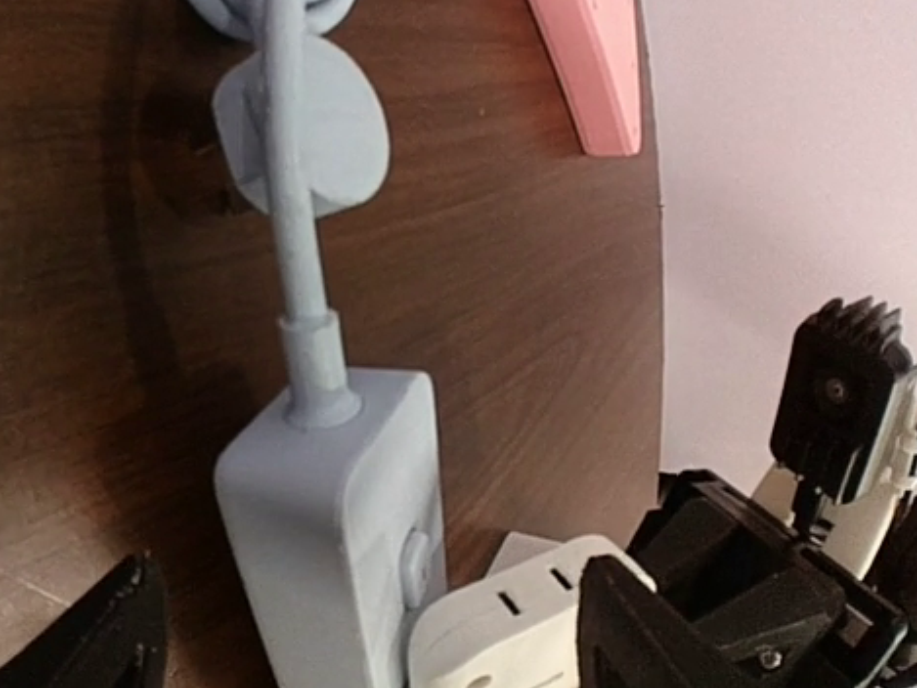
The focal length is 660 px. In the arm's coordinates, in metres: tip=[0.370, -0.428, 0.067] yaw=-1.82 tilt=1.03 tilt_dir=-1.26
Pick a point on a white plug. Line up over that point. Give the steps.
White plug: at (497, 642)
Where the gripper would land: (316, 574)
Error right in the picture ≈ 0.027 m
Error up in the picture ≈ -0.019 m
Picture right, in the arm's axes = (cos(yaw), sin(yaw)) = (cos(-1.82), sin(-1.82)) = (-0.247, -0.969)
Picture up, in the arm's axes = (-sin(yaw), cos(yaw)) = (0.969, -0.247)
Move = error right * picture right + error up * picture up = 0.027 * (-0.247, -0.969) + (-0.019) * (0.969, -0.247) = (-0.025, -0.021) m
Target = tip + move = (0.370, -0.428) + (-0.025, -0.021) = (0.345, -0.449) m
Length of the move = sqrt((-0.025)^2 + (-0.021)^2) = 0.033 m
Lined up before the move (within 0.02 m)? 0.033 >= 0.02, so no
